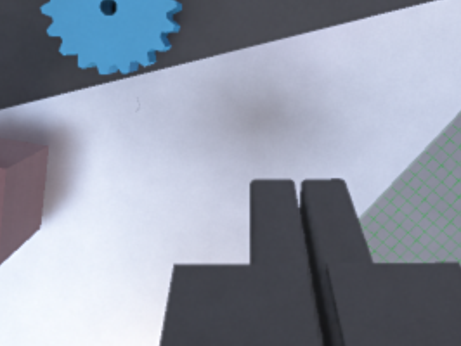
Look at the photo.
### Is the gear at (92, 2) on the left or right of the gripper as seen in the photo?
In the photo, the gear at (92, 2) is found to the left of the gripper.

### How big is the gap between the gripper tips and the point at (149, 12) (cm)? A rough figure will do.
The distance separating the point at (149, 12) from the fingertips is 10 centimeters.

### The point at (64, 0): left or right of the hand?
Measured against the claw, the point at (64, 0) lies left.

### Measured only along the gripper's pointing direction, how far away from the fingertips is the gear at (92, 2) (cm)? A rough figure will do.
The approach depth from the fingertips to the gear at (92, 2) is about 9 centimeters.

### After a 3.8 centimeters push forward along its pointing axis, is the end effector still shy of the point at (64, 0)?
yep

